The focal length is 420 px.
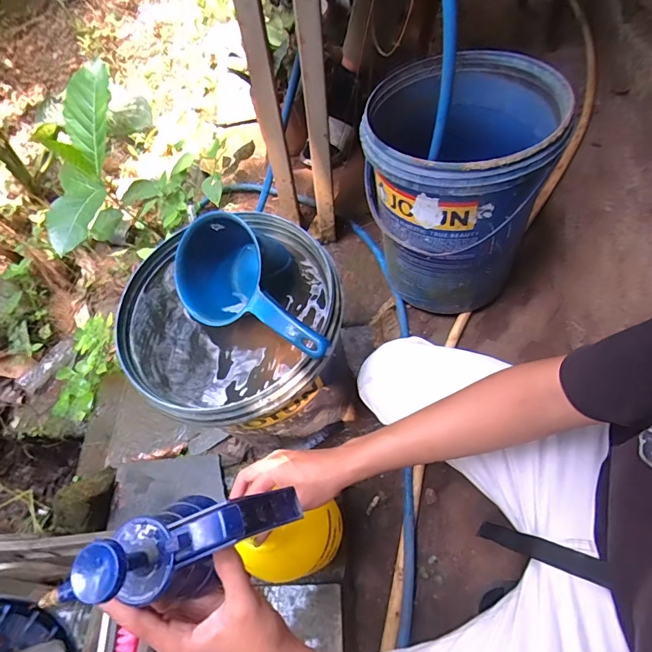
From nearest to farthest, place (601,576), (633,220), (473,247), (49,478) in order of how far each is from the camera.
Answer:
(601,576) → (473,247) → (633,220) → (49,478)

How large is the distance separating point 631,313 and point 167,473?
1000mm

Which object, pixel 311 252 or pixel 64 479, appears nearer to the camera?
pixel 311 252

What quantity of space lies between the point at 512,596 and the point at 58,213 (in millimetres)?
1192

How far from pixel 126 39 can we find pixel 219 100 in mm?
1237

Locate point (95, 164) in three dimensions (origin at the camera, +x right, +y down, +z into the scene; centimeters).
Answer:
(-59.1, -41.6, 107.0)

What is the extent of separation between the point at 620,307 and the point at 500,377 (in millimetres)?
662

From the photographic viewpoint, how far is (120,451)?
90.5cm

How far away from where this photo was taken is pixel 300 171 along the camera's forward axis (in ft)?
3.78

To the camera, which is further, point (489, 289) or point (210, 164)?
point (210, 164)

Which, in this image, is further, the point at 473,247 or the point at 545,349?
the point at 545,349

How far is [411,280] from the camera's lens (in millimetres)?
845

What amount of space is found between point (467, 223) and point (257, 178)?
70.3 centimetres

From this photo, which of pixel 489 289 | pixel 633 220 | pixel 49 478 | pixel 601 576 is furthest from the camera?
pixel 49 478

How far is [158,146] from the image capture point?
73.00 inches

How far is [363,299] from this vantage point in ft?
3.25

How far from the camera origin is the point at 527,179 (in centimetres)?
58.5

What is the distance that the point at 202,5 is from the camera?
1496mm

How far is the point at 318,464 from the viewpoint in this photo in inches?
17.41

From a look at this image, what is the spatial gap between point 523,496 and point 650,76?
1.24 m

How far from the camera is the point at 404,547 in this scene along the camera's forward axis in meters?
0.71

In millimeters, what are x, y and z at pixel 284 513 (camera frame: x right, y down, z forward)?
(-35, 156, 346)

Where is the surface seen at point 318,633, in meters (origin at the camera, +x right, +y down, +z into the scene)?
(-0.011, 0.451, 0.612)
